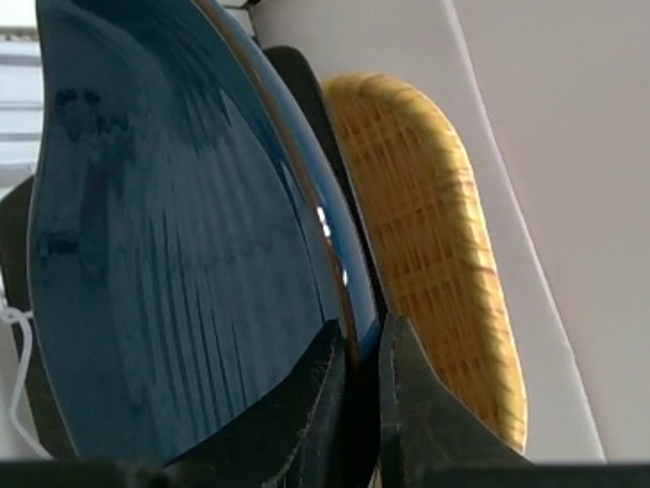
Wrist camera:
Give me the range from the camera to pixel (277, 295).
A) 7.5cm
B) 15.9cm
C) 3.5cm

B)

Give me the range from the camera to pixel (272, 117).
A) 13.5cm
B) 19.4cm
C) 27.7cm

A)

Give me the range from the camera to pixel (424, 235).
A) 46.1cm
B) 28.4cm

B)

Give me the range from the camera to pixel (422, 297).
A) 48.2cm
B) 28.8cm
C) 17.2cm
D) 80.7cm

B)

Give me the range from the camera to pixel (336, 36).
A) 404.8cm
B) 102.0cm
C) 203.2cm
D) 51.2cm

D)

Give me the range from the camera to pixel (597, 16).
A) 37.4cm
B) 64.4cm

A)

